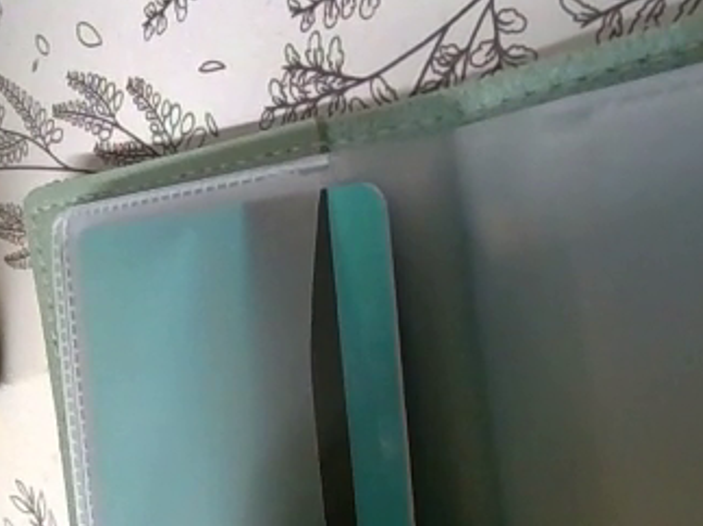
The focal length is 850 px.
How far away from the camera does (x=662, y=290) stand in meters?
0.083

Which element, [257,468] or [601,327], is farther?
[257,468]

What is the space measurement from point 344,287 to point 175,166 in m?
0.041

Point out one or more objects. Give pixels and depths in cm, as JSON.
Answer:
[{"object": "card holder", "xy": [677, 357], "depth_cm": 8.2}, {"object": "on-edge credit card", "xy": [373, 401], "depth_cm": 9.5}]

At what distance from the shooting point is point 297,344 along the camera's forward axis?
11.1cm

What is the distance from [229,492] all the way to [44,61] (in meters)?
0.079

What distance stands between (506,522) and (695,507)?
0.066ft

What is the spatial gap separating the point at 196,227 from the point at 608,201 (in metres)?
0.059

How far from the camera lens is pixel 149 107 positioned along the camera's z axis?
0.415 ft

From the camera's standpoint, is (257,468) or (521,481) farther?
(257,468)

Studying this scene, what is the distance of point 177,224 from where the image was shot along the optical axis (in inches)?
4.85

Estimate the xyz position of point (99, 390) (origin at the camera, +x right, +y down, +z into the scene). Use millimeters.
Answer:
(-42, 21, 138)

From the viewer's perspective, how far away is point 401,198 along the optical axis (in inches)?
3.93

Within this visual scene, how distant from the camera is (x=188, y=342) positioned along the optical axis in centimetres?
12.4

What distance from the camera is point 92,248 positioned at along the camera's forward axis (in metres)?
0.136

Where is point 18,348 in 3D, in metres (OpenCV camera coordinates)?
(-0.062, 0.016, 0.153)

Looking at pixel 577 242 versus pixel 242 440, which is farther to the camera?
pixel 242 440

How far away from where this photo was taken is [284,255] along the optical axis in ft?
0.364
